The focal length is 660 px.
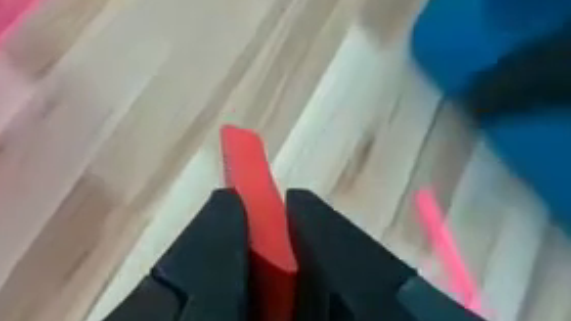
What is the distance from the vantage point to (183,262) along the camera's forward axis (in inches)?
3.09

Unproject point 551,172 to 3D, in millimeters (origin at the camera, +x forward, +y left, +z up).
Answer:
(496, -186, -8)

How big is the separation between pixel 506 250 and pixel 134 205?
28.5cm

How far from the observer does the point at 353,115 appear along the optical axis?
0.44 meters

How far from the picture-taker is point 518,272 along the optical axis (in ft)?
1.65

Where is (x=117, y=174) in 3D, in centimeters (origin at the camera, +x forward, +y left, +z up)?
(33.8, 8.8, -0.7)

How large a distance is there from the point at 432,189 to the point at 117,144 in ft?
0.74

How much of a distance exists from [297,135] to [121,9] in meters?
0.13

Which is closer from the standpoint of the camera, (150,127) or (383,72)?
(150,127)

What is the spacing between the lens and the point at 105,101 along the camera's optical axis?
34.0 centimetres

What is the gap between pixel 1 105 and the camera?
1.011ft

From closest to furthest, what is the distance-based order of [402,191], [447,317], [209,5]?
[447,317]
[209,5]
[402,191]

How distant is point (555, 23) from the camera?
0.57m

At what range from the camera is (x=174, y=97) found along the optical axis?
364mm

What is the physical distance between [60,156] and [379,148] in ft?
0.70

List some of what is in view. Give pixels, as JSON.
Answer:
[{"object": "red stick", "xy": [254, 246]}]

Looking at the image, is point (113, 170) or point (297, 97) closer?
point (113, 170)

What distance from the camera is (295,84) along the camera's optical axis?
1.355 ft
